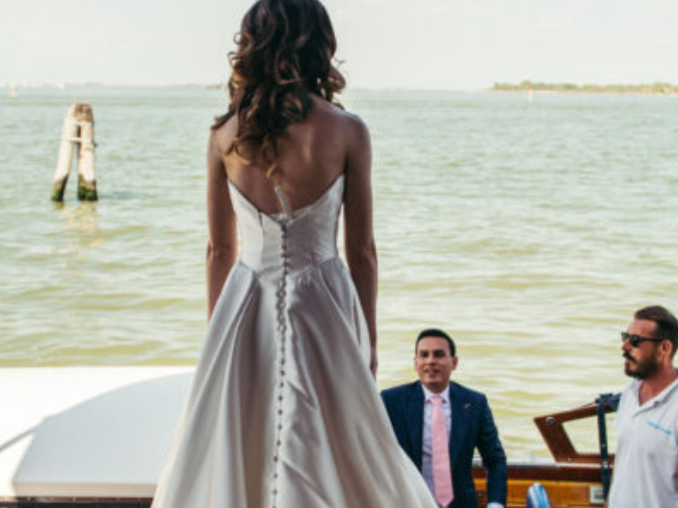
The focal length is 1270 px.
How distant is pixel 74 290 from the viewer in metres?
22.2

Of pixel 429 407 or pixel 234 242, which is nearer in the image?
pixel 234 242

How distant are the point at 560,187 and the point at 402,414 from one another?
36.0 metres

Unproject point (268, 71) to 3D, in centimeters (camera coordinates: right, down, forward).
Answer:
(-14, -36, 259)

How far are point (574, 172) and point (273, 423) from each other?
44453mm

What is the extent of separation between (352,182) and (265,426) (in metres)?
0.55

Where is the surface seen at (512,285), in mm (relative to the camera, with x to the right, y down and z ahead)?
(3011, 567, 22284)

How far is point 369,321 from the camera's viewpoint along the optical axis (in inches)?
113

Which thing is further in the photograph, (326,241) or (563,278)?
(563,278)

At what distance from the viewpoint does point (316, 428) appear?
8.64 ft

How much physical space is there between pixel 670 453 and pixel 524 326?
13.8 meters

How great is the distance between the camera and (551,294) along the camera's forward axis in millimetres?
21599

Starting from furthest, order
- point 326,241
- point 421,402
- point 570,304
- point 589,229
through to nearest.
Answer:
point 589,229, point 570,304, point 421,402, point 326,241

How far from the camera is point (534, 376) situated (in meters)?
15.7

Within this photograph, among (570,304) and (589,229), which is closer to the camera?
(570,304)

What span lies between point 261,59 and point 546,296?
19.2 meters

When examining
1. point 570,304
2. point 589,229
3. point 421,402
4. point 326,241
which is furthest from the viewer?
point 589,229

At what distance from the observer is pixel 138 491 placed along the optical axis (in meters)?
5.23

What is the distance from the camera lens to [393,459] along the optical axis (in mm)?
2689

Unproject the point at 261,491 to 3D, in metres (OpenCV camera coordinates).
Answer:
(-0.16, 0.51, 2.68)

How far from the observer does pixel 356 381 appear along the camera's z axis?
8.86 feet

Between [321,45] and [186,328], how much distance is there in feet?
53.4

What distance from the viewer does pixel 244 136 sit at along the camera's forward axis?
260 cm
